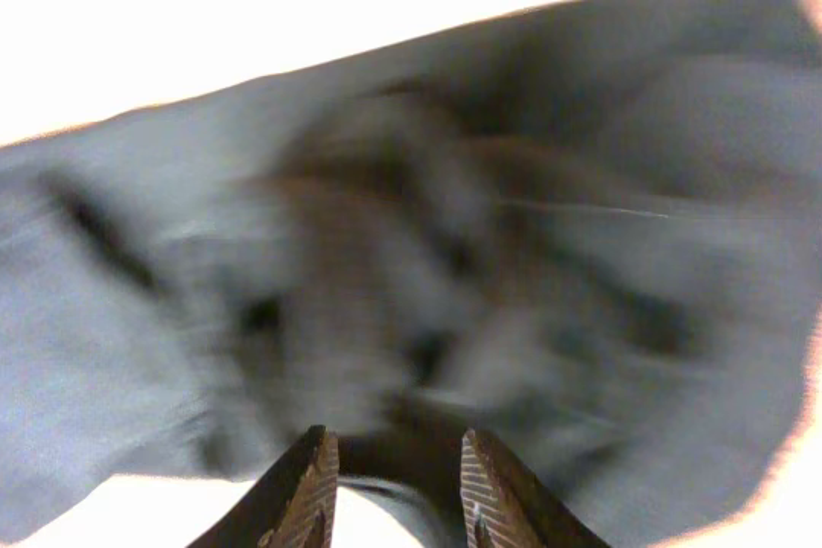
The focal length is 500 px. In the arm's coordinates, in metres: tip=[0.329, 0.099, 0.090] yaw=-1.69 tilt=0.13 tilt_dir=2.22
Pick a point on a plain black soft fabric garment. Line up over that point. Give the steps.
Plain black soft fabric garment: pixel (75, 393)
Spot straight below the gripper: (422, 250)
Gap right in the picture ≈ -0.146 m
Gap up in the picture ≈ -0.073 m
Picture right, in the arm's axes = (cos(yaw), sin(yaw)) = (cos(-1.69), sin(-1.69)) = (-0.119, -0.993)
Picture up, in the arm's axes = (-sin(yaw), cos(yaw)) = (0.993, -0.119)
Move = gap right × picture right + gap up × picture up = -0.146 × (-0.119, -0.993) + (-0.073) × (0.993, -0.119) = (-0.055, 0.154) m
Target = tip + move = (0.329, 0.099) + (-0.055, 0.154) = (0.274, 0.253) m
Distance to move = √((-0.055)² + 0.154²) = 0.164 m
Lined up already (within 0.02 m)? 0.164 ≥ 0.02, so no
